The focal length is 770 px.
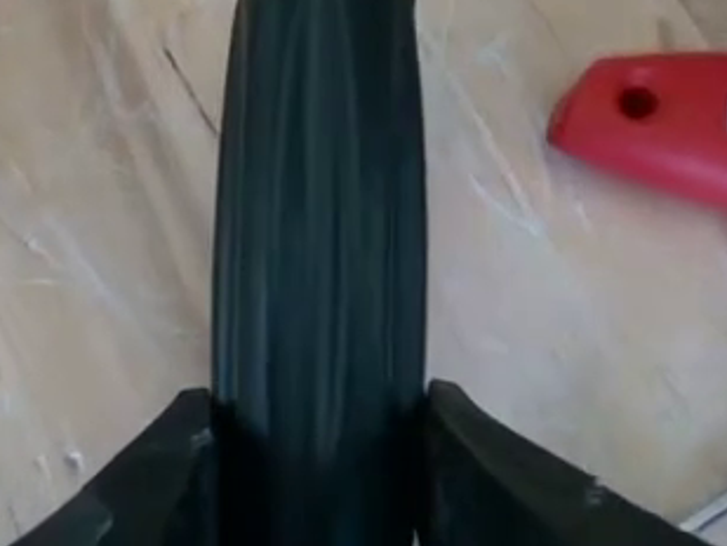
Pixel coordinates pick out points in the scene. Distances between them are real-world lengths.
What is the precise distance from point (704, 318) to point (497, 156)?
0.043m

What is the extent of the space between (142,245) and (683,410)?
0.091 meters

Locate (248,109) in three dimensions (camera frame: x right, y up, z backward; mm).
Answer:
(-16, 22, -102)

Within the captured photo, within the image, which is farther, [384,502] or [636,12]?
[636,12]

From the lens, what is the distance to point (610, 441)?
126 millimetres

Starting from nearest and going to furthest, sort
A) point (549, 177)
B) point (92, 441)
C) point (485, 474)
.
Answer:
point (485, 474) < point (92, 441) < point (549, 177)

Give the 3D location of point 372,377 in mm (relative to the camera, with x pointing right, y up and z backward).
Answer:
(1, -13, -95)

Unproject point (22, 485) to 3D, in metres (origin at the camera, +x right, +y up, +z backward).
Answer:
(-0.053, -0.033, -0.110)

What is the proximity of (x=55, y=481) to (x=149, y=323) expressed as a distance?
0.094 feet

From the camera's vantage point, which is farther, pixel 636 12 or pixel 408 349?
pixel 636 12

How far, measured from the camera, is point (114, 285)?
121 millimetres

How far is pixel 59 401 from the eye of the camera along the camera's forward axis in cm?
11.5

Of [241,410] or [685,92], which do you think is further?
[685,92]

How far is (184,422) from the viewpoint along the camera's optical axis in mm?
88

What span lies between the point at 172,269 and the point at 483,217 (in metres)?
0.053

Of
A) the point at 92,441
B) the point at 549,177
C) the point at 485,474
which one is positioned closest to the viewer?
the point at 485,474

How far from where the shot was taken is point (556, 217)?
0.443 feet

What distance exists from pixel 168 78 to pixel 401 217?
5.7 centimetres

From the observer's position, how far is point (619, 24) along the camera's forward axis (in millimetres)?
147

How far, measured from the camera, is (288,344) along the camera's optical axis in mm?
94

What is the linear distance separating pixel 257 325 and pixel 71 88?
64 millimetres

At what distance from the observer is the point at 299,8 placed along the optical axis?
0.102 metres

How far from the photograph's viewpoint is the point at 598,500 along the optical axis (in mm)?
76
